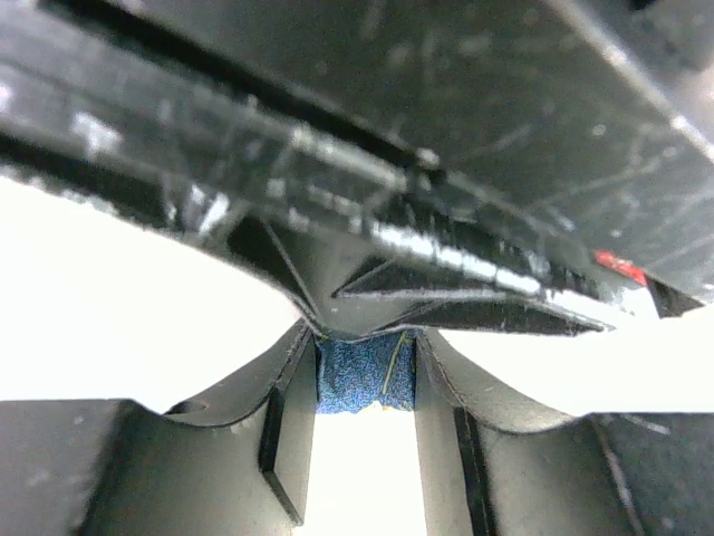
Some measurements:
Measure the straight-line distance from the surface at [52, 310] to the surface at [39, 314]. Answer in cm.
0.5 cm

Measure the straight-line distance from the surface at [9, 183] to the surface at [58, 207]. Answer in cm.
1.7 cm

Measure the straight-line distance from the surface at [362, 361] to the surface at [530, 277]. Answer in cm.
8.5 cm

